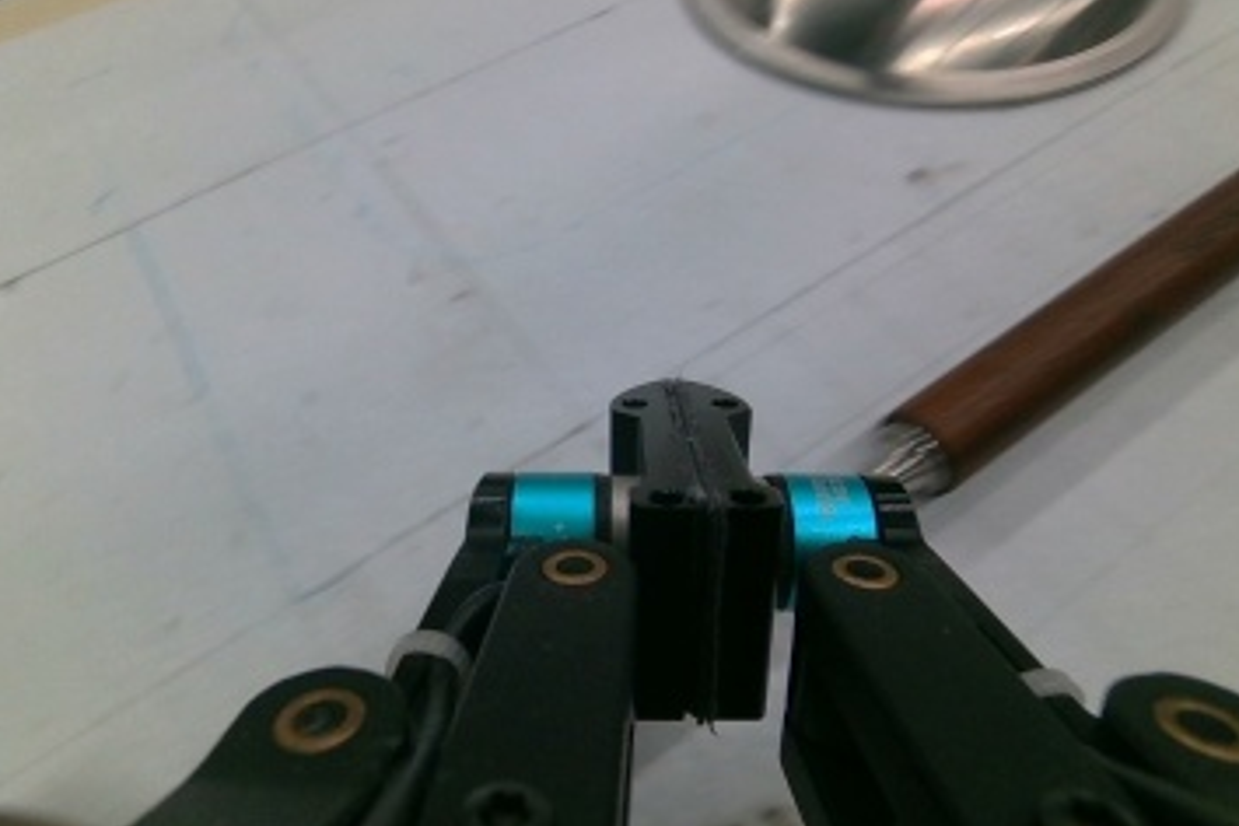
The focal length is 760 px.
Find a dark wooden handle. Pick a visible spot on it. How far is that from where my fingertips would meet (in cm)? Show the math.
Where the fingertips would meet: at (663, 459), depth ≈ 11.4 cm
Dark wooden handle: at (1009, 386), depth ≈ 14.0 cm
Forward = object depth − fingertip depth = 14.0 − 11.4 = 2.6 cm
Right of the fingertips ≈ 6.6 cm
Down from the fingertips ≈ -1.2 cm
Straight-line distance = √(forward² + right² + down²) = √(2.6² + 6.6² + (-1.2)²) = 7.2 cm
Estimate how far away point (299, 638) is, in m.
0.134
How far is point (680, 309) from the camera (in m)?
0.169
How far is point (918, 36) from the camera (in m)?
0.208
